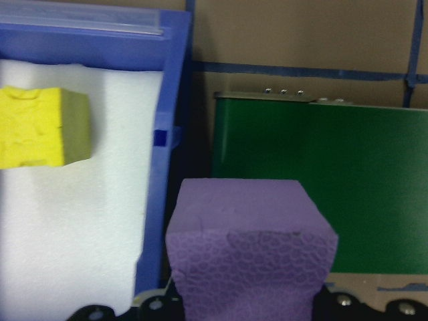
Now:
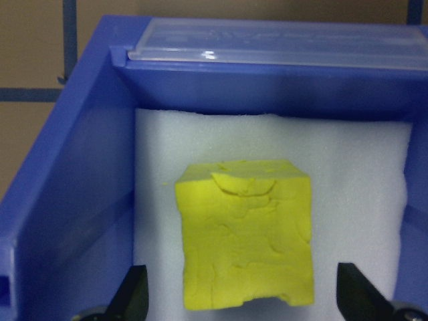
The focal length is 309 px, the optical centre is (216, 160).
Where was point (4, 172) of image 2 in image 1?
out of view
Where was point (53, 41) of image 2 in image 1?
out of view
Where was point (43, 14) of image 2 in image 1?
out of view
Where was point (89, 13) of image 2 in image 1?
out of view
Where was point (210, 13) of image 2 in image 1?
out of view
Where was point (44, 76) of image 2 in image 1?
out of view
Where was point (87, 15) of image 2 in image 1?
out of view
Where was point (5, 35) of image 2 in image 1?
out of view
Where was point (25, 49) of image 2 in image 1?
out of view
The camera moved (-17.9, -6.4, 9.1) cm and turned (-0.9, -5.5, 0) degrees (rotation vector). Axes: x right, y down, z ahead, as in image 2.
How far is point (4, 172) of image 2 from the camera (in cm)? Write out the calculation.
In image 1: out of view, so can't triangulate
Estimated depth ≈ 23.2 cm
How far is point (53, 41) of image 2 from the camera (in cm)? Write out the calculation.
In image 1: out of view, so can't triangulate
Estimated depth ≈ 21.9 cm
